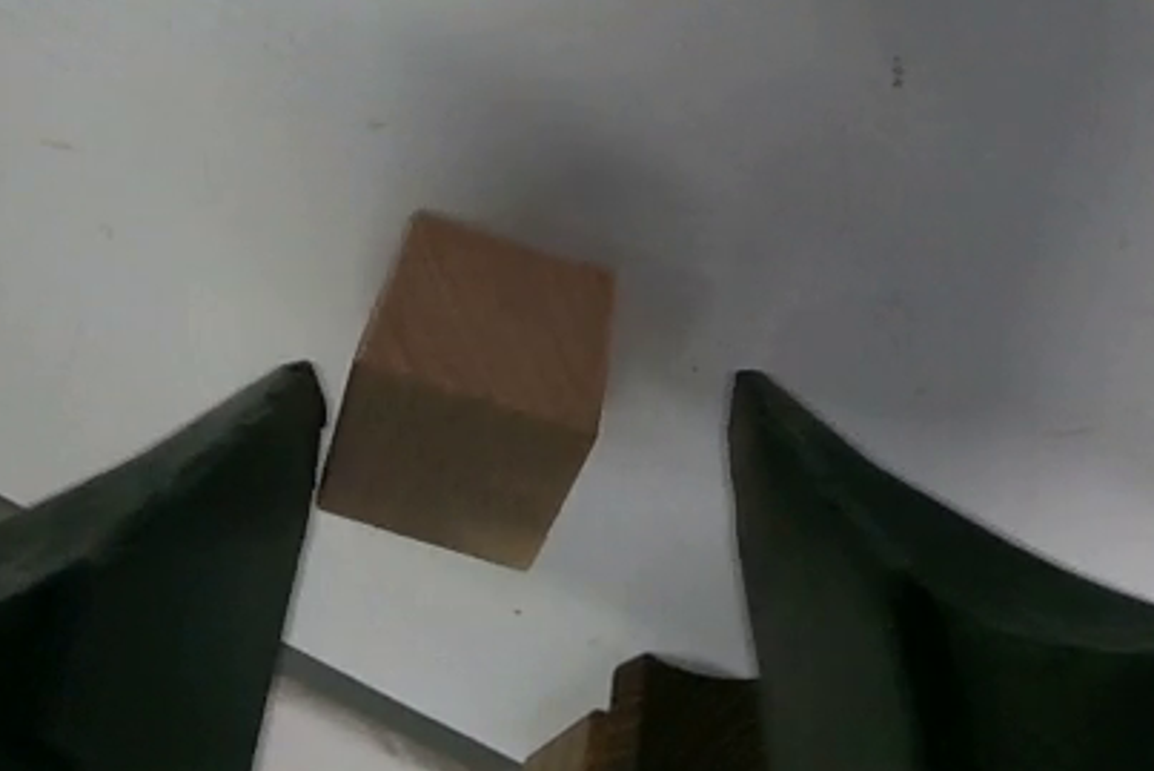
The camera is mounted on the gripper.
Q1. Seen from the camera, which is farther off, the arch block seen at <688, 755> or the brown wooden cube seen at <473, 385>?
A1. the arch block

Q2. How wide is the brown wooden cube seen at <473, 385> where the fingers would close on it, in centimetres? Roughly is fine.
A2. 3 cm

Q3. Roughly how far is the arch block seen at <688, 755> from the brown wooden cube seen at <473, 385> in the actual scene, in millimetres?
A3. 104 mm

